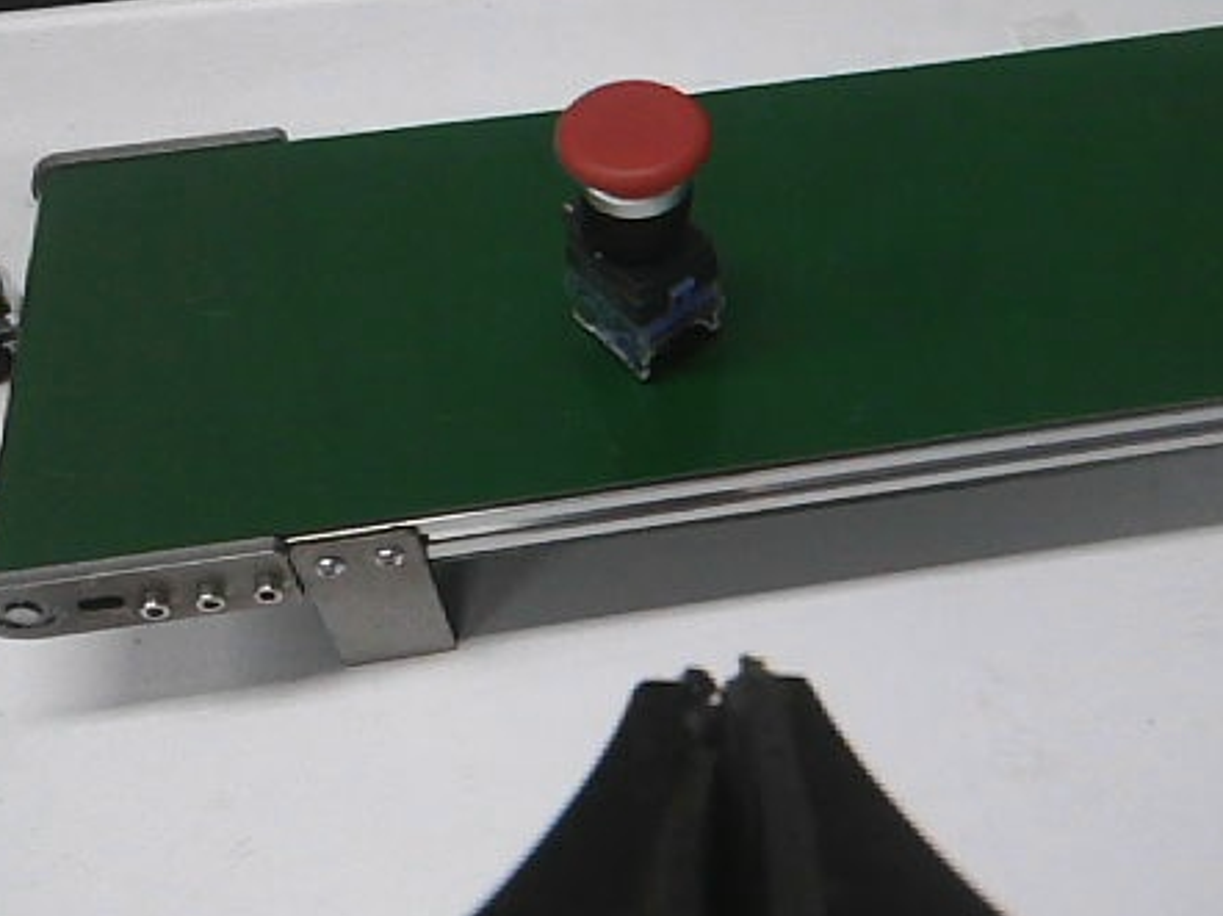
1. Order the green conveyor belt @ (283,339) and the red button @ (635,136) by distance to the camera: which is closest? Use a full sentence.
When the green conveyor belt @ (283,339) and the red button @ (635,136) are compared by distance to the camera, the closer is the red button.
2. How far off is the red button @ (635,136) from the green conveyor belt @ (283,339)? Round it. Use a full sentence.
As the crow flies, the green conveyor belt @ (283,339) to the red button @ (635,136) is 5 in.
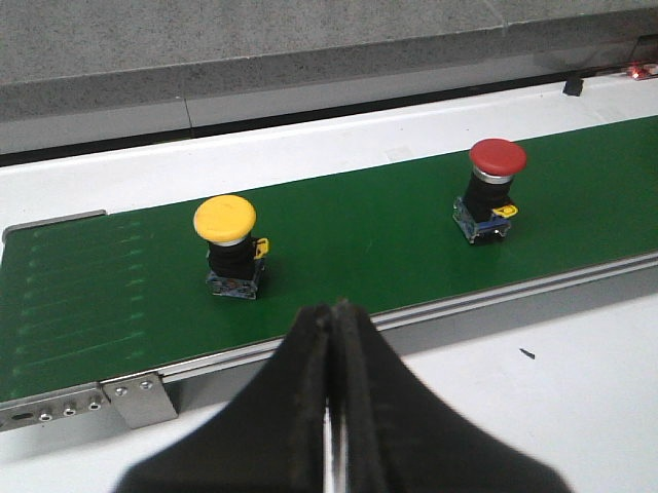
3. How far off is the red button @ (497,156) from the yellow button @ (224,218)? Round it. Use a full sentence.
As the crow flies, the yellow button @ (224,218) to the red button @ (497,156) is 7 in.
